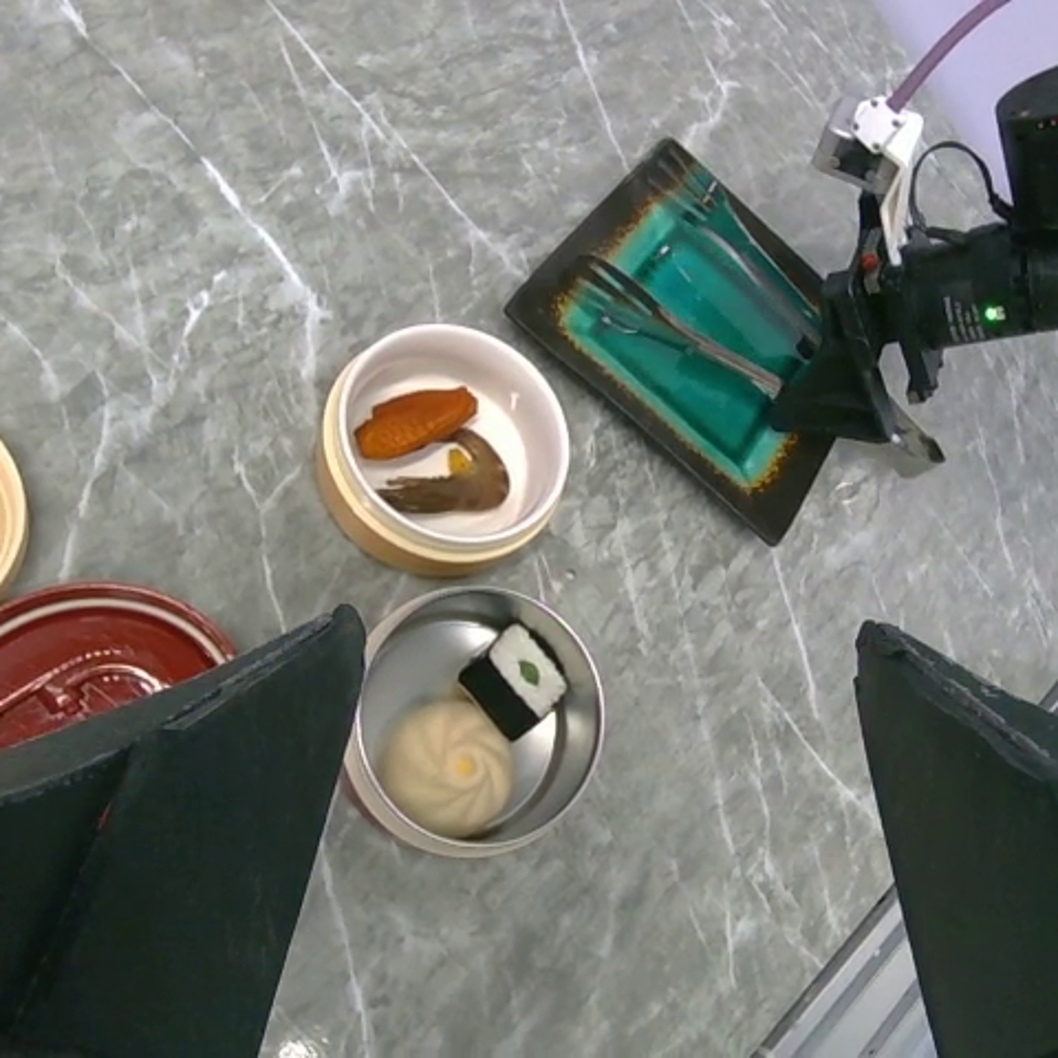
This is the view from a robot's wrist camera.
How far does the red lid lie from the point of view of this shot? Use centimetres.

about 34.1 cm

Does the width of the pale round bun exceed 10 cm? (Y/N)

N

